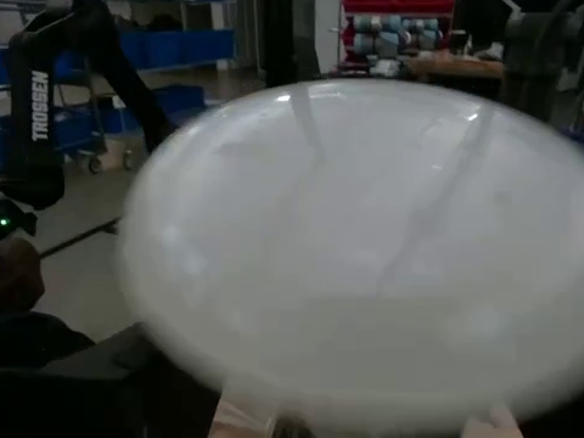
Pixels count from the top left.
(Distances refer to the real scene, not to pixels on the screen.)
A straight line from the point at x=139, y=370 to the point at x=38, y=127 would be 64 cm long.
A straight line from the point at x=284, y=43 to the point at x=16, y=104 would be 38 cm long.
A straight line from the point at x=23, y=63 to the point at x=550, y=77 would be 64 cm long.
